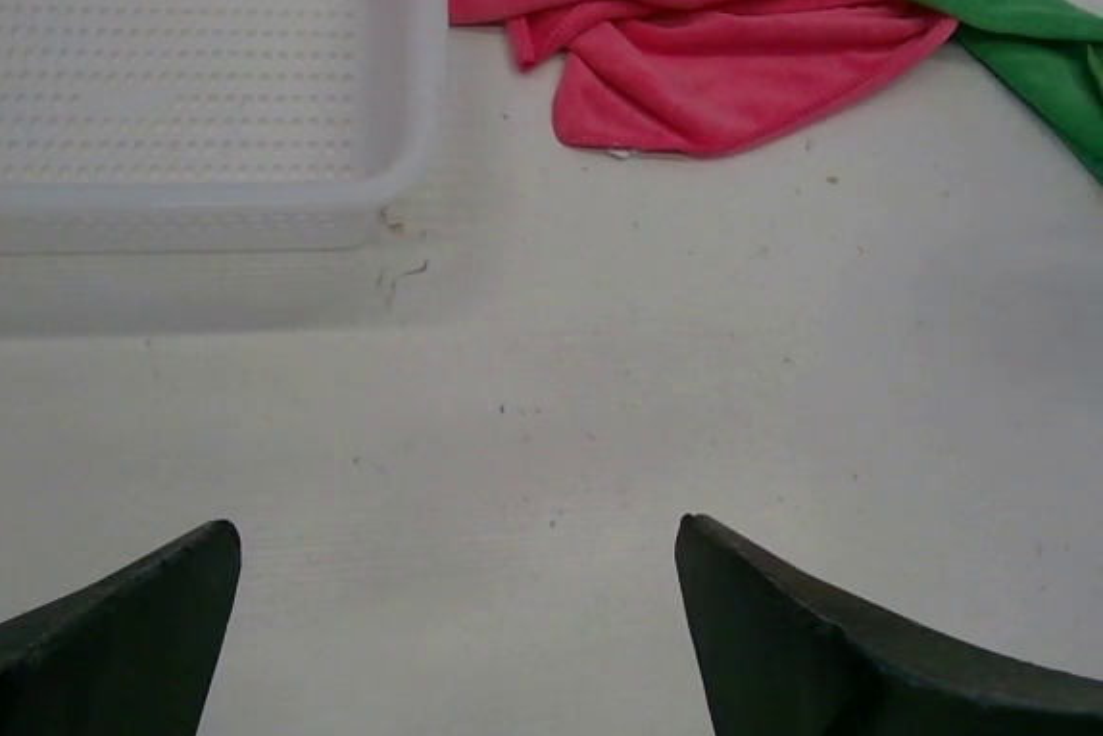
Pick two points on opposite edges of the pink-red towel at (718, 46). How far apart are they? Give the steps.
True span: about 26.5 cm
Edges: (512, 46), (938, 46)
Span in the image = 938 - 512 = 426 px
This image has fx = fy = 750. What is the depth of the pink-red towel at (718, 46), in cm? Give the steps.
Depth = focal length * true span / span in the image = 750 * 26.5 / 426 = 46.7 cm
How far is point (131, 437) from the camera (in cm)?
36.5
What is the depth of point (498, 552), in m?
0.362
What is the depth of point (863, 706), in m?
0.077
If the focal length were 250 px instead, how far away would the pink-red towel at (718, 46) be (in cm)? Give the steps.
Depth = focal length * true span / span in the image = 250 * 26.5 / 426 = 15.6 cm
